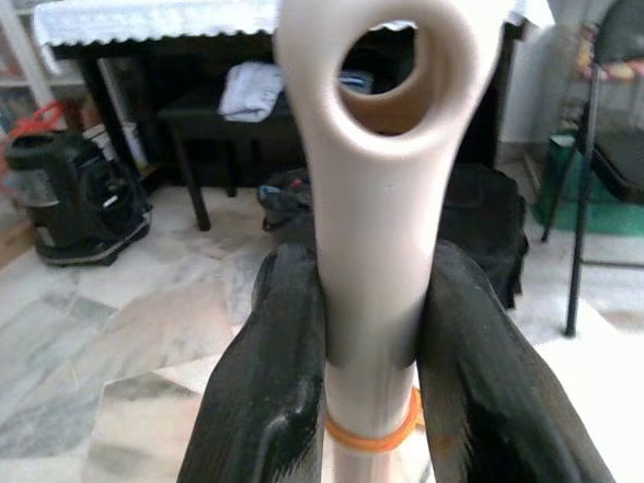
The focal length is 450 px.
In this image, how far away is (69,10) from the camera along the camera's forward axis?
50.74 inches

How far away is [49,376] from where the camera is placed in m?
1.082

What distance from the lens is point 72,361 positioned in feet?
3.659

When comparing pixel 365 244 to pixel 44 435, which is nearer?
pixel 365 244

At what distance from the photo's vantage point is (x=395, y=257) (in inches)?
2.83

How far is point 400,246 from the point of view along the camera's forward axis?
2.79 inches

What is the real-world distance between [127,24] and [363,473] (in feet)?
4.699

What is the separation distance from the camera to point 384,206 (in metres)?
0.066

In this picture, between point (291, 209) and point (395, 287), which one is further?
point (291, 209)

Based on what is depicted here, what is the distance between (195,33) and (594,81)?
99.8 cm

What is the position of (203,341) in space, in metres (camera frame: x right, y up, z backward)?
(-0.296, -0.249, -1.131)

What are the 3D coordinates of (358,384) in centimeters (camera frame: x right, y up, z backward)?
(0.8, -3.0, -9.2)

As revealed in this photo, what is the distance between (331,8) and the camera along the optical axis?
6.9cm

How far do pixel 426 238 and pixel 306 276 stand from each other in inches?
0.91

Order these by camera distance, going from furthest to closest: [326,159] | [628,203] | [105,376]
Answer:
[105,376]
[628,203]
[326,159]

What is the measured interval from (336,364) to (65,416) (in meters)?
1.116

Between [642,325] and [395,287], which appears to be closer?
[395,287]

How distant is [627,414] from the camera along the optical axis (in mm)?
869

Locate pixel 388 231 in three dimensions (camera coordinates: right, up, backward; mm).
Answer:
(10, 2, -69)

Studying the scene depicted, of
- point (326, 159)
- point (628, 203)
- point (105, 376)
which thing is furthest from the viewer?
point (105, 376)

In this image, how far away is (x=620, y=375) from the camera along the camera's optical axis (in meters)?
0.932

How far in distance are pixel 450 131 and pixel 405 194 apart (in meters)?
0.011

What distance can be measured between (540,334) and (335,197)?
1.116 m
